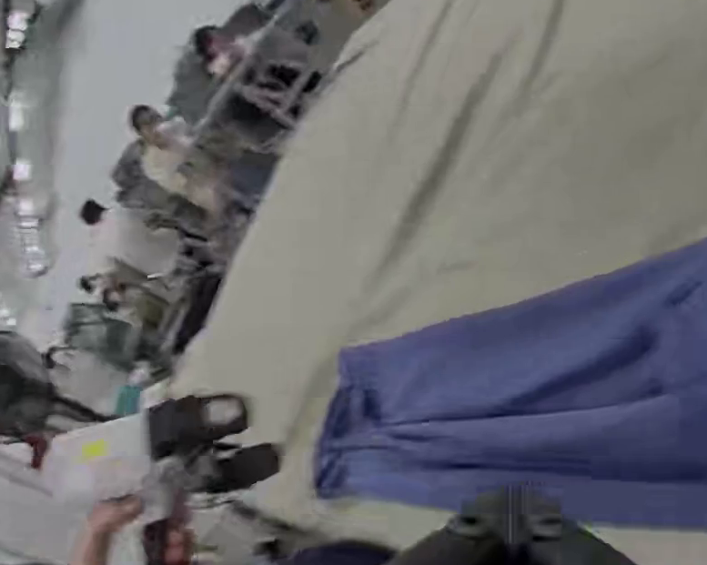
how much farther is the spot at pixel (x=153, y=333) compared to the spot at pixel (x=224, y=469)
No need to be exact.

4.45 m farther.

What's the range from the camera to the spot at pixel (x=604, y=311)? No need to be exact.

Approximately 0.29 m.

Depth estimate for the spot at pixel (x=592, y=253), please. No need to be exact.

Roughly 0.34 m.

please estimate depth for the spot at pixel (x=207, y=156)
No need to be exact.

2.91 m.

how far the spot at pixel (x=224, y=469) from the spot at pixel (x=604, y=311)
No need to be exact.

My estimate is 0.35 m.

